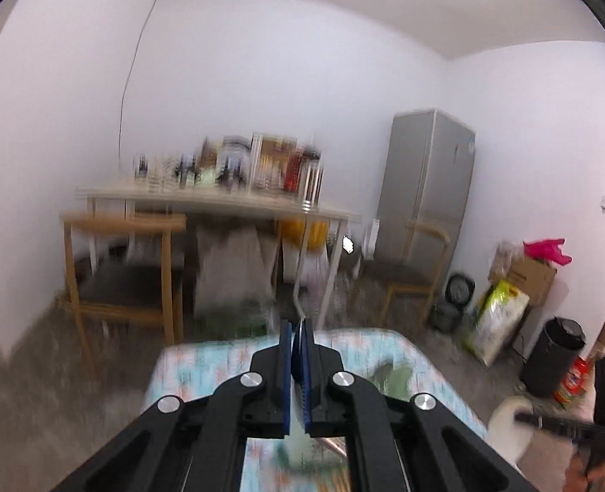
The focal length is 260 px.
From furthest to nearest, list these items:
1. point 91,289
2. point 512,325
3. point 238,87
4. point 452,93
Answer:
point 452,93
point 238,87
point 512,325
point 91,289

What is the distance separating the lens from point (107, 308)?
0.650 meters

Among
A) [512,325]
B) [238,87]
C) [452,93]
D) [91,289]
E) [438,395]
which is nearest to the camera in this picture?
[438,395]

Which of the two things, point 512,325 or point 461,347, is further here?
point 461,347

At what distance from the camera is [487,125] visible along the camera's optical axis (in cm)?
181.3

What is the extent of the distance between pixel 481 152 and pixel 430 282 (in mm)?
1527

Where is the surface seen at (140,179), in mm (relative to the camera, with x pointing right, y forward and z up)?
(-924, 1271, 402)

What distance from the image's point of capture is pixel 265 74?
190.8 cm

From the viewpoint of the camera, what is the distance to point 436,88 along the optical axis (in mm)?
2262

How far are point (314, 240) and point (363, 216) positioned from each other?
744mm

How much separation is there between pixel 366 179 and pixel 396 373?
2275 millimetres

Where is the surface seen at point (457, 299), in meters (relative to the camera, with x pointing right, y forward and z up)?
(1.170, 1.692, -0.376)

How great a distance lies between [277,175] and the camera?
1685 mm

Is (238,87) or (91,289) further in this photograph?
(238,87)

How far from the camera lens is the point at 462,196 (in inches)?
78.92

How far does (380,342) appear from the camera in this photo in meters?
0.576

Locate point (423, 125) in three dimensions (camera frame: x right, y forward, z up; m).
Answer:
(0.996, 1.833, 1.005)

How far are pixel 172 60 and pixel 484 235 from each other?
3.120 metres

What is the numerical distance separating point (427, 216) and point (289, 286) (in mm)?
1240

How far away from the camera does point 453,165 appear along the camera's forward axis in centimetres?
188.0

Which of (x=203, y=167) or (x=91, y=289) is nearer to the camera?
(x=91, y=289)

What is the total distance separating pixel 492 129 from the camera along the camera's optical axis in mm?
1761

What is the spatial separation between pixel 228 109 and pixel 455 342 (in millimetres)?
2495
